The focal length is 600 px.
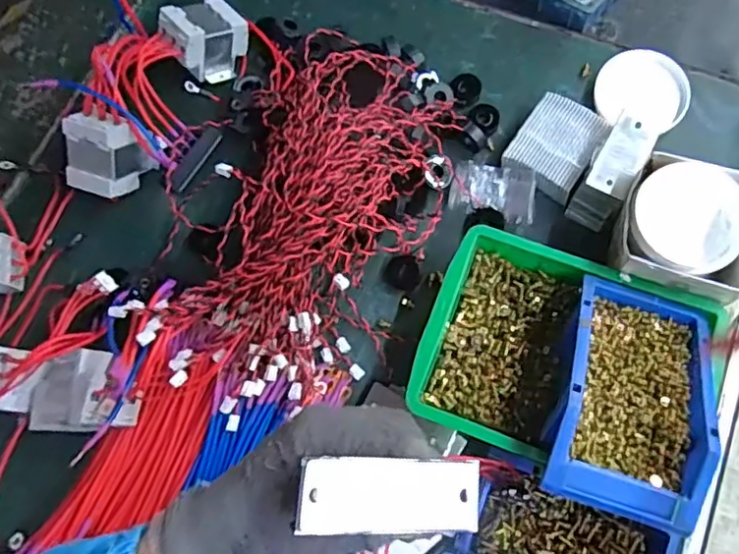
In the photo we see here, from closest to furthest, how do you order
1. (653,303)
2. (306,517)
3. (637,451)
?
(306,517) → (637,451) → (653,303)

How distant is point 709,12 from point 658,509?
56.4 cm

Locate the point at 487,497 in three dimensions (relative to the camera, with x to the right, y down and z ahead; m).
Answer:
(0.104, 0.189, 0.516)

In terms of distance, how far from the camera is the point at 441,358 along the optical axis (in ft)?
1.81

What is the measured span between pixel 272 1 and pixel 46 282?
410 millimetres

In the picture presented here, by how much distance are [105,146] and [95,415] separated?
260 mm

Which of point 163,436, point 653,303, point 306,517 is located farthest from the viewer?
point 163,436

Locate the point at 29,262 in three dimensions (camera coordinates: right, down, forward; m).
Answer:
(-0.349, -0.017, 0.676)

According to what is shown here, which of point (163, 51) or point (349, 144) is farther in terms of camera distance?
point (163, 51)

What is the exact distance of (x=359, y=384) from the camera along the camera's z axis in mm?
594

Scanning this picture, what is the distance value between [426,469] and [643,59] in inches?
20.84

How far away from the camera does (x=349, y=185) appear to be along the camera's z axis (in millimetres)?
543

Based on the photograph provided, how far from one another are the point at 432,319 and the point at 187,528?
281 millimetres

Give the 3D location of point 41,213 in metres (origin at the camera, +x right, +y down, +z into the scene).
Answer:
(-0.353, -0.072, 0.701)

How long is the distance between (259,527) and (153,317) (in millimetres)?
328

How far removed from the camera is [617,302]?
0.51 m

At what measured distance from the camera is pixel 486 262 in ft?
1.86

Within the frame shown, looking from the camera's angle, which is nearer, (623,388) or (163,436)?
(623,388)

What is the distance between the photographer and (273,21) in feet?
2.29

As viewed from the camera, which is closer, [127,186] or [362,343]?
[362,343]

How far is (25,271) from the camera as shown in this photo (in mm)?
675

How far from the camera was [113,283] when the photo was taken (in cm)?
62.8

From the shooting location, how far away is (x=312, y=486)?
0.26 m
